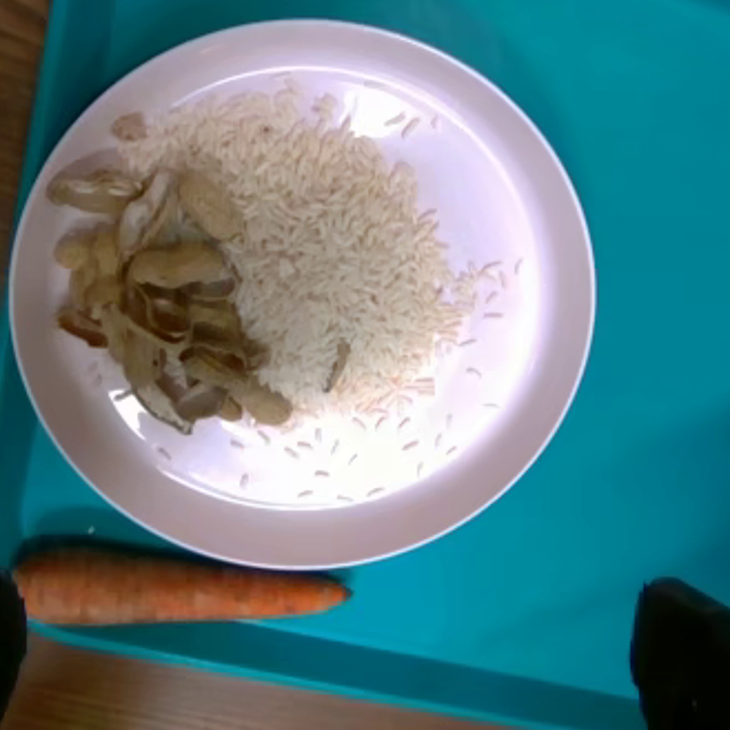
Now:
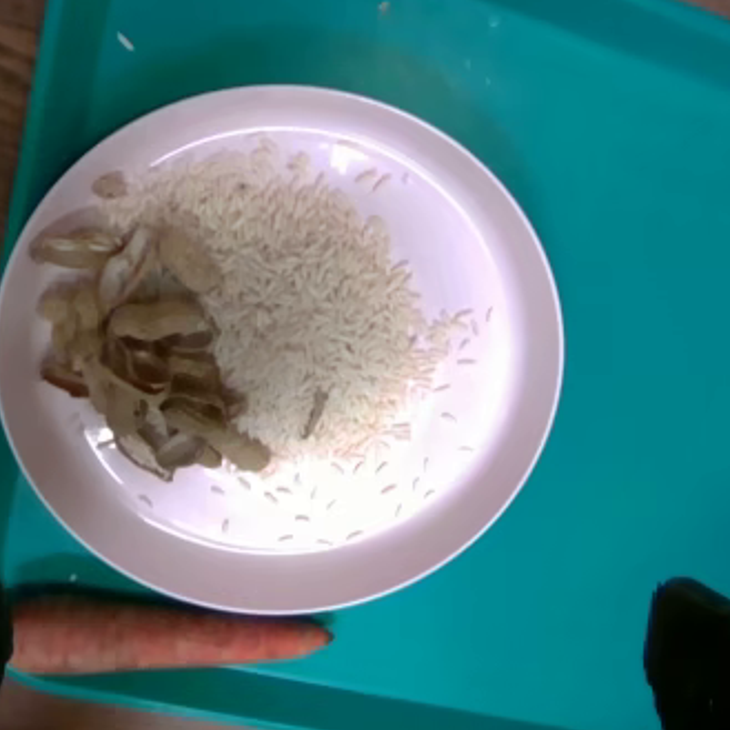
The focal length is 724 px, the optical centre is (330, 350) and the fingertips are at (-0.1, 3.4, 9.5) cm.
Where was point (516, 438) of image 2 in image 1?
[541, 395]
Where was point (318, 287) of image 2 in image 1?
[343, 235]
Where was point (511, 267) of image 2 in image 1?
[542, 217]
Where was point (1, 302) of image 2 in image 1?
[18, 247]
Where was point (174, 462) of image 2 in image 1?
[193, 414]
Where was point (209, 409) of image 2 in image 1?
[230, 359]
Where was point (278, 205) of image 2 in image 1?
[303, 149]
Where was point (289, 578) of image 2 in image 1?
[308, 533]
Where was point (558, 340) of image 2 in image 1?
[589, 295]
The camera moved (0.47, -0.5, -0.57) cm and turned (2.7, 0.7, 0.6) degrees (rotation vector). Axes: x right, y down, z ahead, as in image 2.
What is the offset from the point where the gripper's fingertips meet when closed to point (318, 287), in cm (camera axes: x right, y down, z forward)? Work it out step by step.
Same point in image 1: (343, 235)
Lens distortion: small
With the camera's turn undone = (343, 235) rotated by (-2.7, -0.7, -0.6) degrees = (333, 270)
Disparity in y = 270 - 287 = -17 px
Pixels from centre = 270 - 350 = -80 px
Depth = (focal length × move down - pixels from centre × move ahead) / disparity = (724 × (-0.5) - (-80) × (-0.57)) / (-17) = (-362 - 45.6) / (-17) = -407.6 / (-17) = 24.0 cm
Right of the camera = (x - centre x) × depth / focal length = (318 - 330) × 24.0 / 724 = -0.4 cm
Down from the camera = (y - centre y) × depth / focal length = (287 - 350) × 24.0 / 724 = -2.1 cm
Offset = (right, down, depth) - fingertips = (-0.4, -2.1, 24.0) - (-0.1, 3.4, 9.5) = (-0.3, -5.5, 14.5) cm
Between the fingers? no
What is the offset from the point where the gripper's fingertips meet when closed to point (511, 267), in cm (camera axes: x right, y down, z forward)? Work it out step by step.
Same point in image 1: (542, 217)
Lens distortion: small
With the camera's turn undone = (542, 217) rotated by (-2.7, -0.7, -0.6) degrees = (530, 250)
Disparity in x = 530 - 511 = 19 px
Pixels from centre = 530 - 330 = 200 px
Depth = (focal length × move right - pixels from centre × move ahead) / disparity = (724 × 0.47 - 200 × (-0.57)) / 19 = (340.28 - (-114)) / 19 = 454.28 / 19 = 23.9 cm
Right of the camera = (x - centre x) × depth / focal length = (511 - 330) × 23.9 / 724 = 6.0 cm
Down from the camera = (y - centre y) × depth / focal length = (267 - 350) × 23.9 / 724 = -2.7 cm
Offset = (right, down, depth) - fingertips = (6.0, -2.7, 23.9) - (-0.1, 3.4, 9.5) = (6.1, -6.1, 14.4) cm
Between the fingers? no
